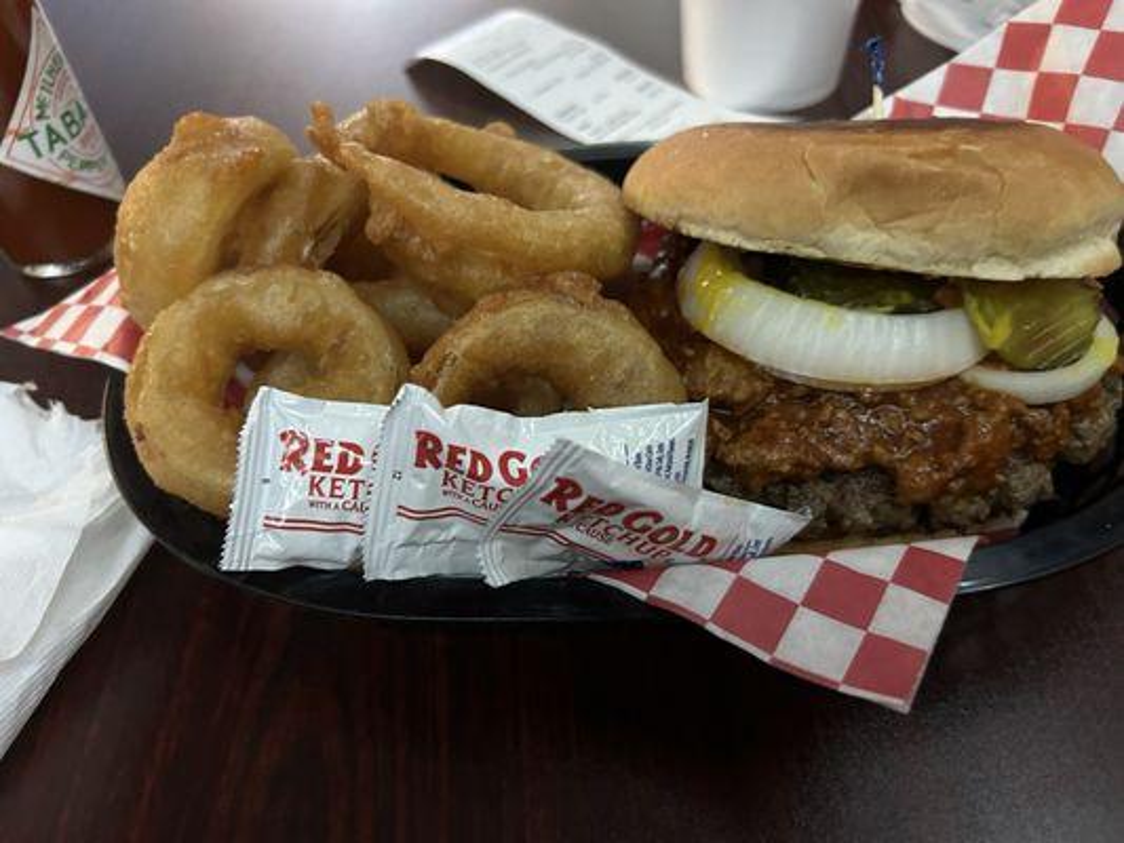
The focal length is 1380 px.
From one end to the other, the beef patty at 878,441 is roughly 0.10 meters.
From where the picture was taken, the paper receipt at 572,81 is about 0.56 meters away.
Taking its longest dimension, the white onion slice at 821,329 measures about 0.07 meters.
